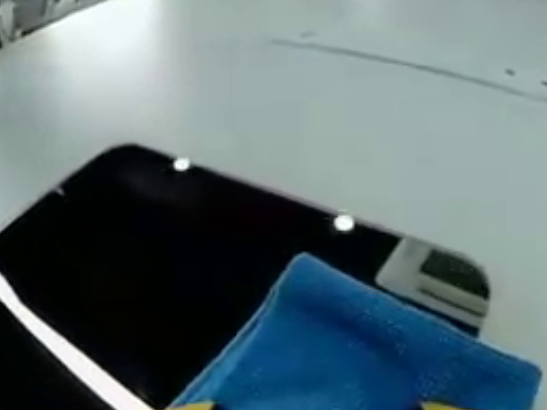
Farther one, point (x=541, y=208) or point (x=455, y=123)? point (x=455, y=123)
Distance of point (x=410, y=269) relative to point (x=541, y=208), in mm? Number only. 92
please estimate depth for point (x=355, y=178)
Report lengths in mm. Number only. 234
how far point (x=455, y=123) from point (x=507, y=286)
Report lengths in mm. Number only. 139
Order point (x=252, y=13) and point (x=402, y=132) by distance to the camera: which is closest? point (x=402, y=132)
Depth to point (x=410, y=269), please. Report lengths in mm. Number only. 173
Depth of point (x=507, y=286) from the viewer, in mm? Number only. 167
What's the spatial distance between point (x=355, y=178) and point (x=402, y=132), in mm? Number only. 58
